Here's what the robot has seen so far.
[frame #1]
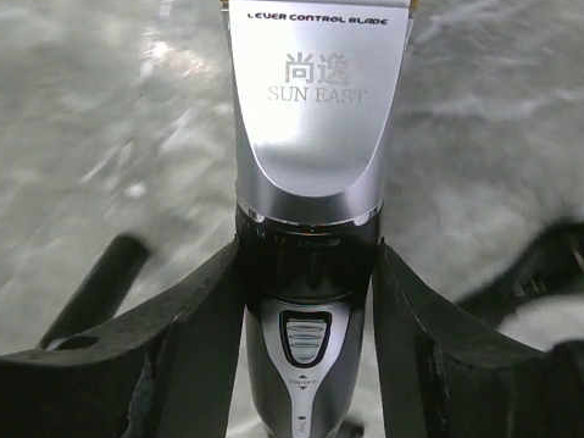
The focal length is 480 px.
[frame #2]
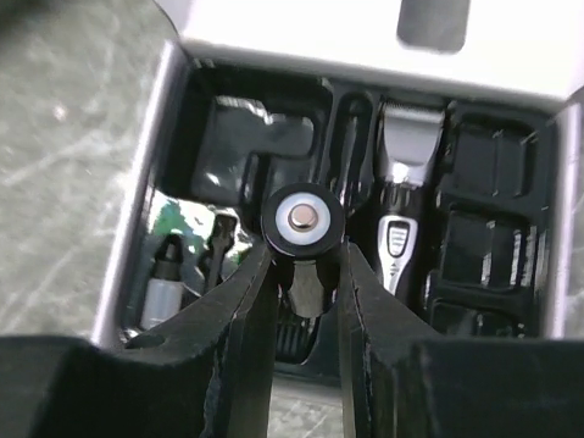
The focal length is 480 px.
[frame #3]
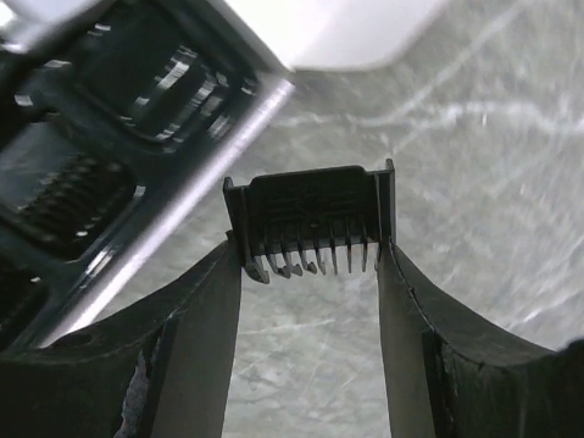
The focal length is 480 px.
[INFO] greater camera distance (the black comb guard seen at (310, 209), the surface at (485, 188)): The surface at (485, 188).
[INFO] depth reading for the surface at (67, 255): 219 millimeters.
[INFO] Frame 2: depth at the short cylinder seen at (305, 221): 111 millimeters.
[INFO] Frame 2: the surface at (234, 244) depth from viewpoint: 306 millimeters.
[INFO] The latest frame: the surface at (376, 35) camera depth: 215 millimeters.
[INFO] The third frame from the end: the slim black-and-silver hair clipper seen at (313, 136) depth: 108 millimeters.
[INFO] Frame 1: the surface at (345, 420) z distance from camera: 283 millimeters.
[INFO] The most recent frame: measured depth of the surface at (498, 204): 370 millimeters.
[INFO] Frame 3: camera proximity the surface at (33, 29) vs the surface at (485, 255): The surface at (33, 29).
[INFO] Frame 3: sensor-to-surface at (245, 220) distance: 146 millimeters.
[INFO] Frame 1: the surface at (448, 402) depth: 57 millimeters.
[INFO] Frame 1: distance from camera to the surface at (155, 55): 181 millimeters.
